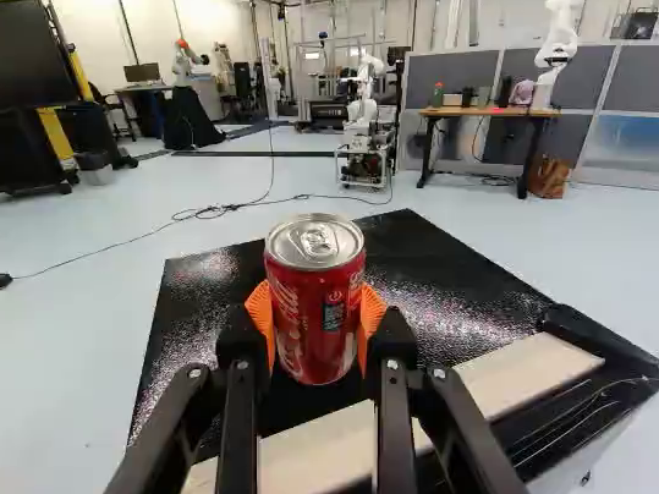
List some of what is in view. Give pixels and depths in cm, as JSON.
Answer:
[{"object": "pale strip", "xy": [327, 460], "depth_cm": 22.8}, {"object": "red can", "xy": [314, 302], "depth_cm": 16.3}]

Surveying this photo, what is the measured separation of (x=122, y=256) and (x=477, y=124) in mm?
3439

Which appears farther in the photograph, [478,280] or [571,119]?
[571,119]

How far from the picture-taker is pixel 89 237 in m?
2.276

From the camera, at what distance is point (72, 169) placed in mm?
3465

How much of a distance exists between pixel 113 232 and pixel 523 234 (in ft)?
10.408

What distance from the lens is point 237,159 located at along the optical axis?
4.319 meters

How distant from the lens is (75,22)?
4611 millimetres

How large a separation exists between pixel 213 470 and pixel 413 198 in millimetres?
2805

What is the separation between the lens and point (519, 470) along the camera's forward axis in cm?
23.2

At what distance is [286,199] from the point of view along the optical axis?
2.837 metres

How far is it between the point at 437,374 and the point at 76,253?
272.8 cm

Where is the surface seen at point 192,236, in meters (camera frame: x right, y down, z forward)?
(-1.061, -0.077, 2.236)

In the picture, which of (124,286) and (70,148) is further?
(70,148)

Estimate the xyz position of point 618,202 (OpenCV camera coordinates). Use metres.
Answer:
(2.518, -0.389, 2.597)

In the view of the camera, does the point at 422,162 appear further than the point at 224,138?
No

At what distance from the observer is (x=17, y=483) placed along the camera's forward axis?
0.830 metres

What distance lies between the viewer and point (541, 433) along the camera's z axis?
248 mm
